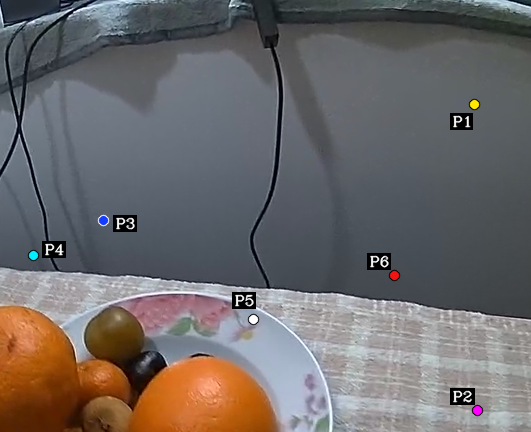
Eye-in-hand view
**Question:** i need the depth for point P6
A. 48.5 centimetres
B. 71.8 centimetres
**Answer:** A. 48.5 centimetres

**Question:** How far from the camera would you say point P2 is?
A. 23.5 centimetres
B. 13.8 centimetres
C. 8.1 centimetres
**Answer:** A. 23.5 centimetres

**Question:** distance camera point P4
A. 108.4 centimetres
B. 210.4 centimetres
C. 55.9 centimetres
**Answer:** C. 55.9 centimetres

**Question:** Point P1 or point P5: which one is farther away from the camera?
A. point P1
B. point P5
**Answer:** A. point P1

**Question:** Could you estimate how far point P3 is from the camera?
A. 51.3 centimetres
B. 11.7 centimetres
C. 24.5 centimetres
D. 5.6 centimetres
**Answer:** A. 51.3 centimetres

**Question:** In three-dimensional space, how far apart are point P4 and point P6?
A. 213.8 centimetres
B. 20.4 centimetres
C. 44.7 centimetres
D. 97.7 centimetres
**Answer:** C. 44.7 centimetres

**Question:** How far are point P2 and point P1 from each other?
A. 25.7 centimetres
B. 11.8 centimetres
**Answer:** A. 25.7 centimetres

